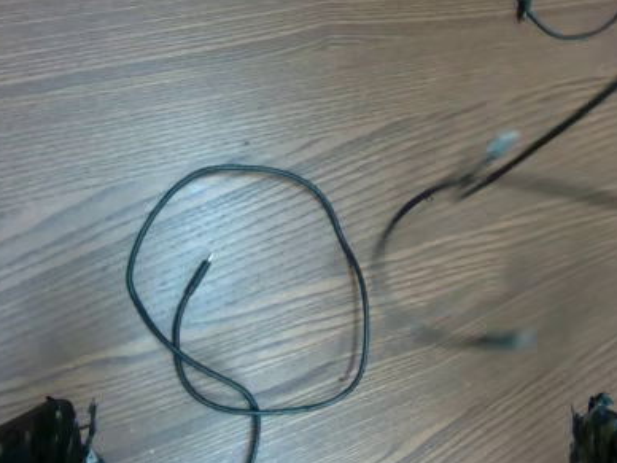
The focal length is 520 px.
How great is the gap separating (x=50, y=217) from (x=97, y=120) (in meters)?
0.083

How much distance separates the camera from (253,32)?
46.2cm

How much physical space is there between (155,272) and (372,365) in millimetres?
202

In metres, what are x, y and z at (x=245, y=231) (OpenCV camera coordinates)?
(-0.052, 0.000, 0.436)

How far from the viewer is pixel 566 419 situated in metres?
0.512

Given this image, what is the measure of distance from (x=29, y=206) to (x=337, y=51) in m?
0.291

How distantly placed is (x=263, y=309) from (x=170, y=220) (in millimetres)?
104

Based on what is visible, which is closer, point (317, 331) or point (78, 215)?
point (78, 215)

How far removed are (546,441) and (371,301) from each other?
0.240 meters

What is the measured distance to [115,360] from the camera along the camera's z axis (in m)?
0.394

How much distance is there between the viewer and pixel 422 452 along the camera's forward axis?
0.459 meters

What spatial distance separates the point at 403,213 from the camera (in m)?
0.484

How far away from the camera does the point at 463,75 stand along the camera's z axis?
0.525 m

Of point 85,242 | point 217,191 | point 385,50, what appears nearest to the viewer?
point 85,242

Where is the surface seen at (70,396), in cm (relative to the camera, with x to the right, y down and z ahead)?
(-17.3, 12.1, 38.2)

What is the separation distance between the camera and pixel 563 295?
530 mm

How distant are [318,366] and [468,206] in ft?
0.709

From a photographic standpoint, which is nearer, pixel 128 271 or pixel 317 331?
pixel 128 271

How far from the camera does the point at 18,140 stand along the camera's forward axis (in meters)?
0.394

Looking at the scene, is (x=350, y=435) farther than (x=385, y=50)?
No

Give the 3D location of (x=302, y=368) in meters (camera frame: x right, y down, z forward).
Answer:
(-0.004, 0.116, 0.436)

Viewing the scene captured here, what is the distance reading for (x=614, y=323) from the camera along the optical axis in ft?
1.794

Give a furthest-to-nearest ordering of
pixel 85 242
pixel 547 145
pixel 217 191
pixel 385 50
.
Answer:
1. pixel 547 145
2. pixel 385 50
3. pixel 217 191
4. pixel 85 242
